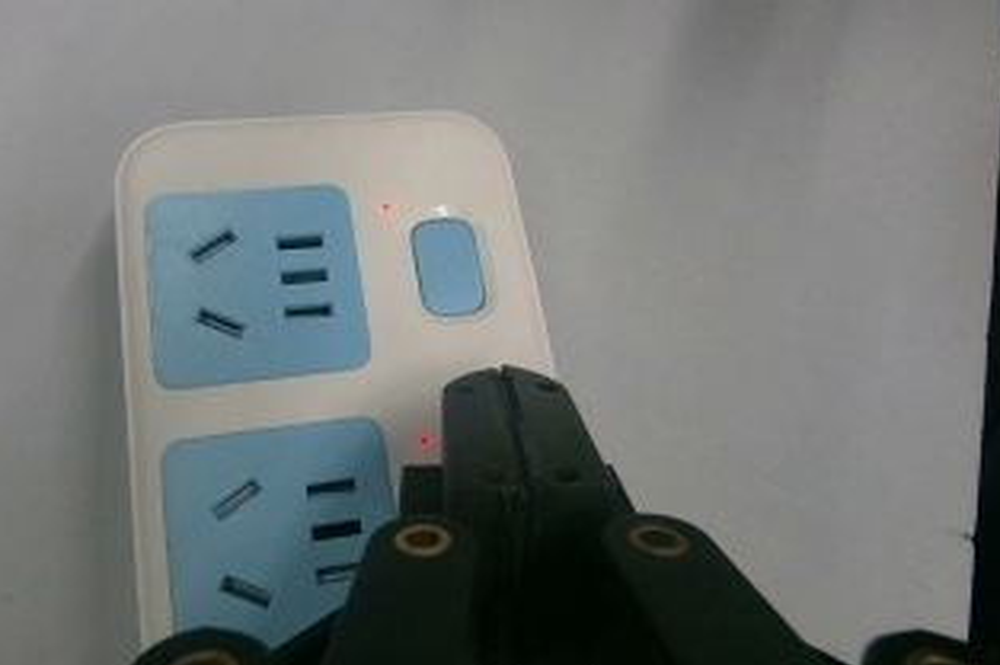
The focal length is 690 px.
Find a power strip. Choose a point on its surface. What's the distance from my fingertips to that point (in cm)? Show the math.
Where the fingertips would meet: at (497, 423), depth ≈ 11.2 cm
Power strip: at (327, 286), depth ≈ 11.4 cm
Forward = object depth - fingertip depth = 11.4 - 11.2 = 0.2 cm
Right of the fingertips ≈ -2.8 cm
Down from the fingertips ≈ -2.3 cm
Distance = √(forward² + right² + down²) = √(0.2² + (-2.8)² + (-2.3)²) = 3.6 cm
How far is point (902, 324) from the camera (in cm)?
16.3
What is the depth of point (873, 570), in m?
0.14
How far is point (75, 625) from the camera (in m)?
0.12
